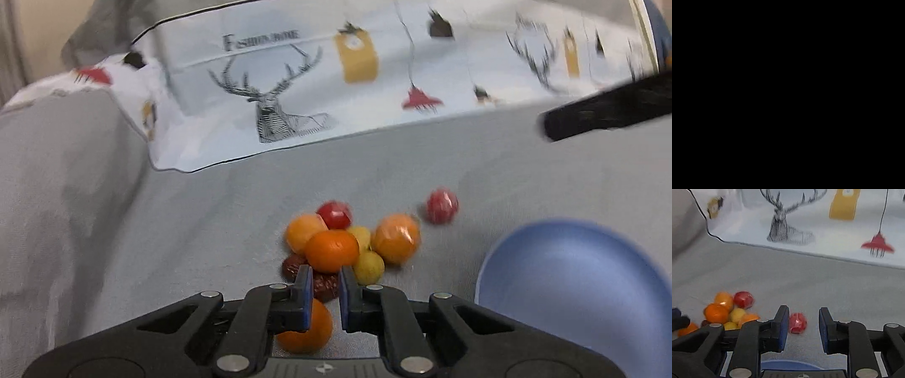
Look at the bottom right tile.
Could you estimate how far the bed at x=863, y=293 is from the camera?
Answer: It's 14.6 in away.
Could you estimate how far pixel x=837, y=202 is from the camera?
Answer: It's 19.2 in away.
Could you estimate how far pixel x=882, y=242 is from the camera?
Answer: It's 18.5 in away.
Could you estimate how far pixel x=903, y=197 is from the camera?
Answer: It's 16.5 in away.
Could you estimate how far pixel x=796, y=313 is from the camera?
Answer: It's 13.0 in away.
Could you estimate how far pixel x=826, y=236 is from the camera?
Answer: It's 20.0 in away.
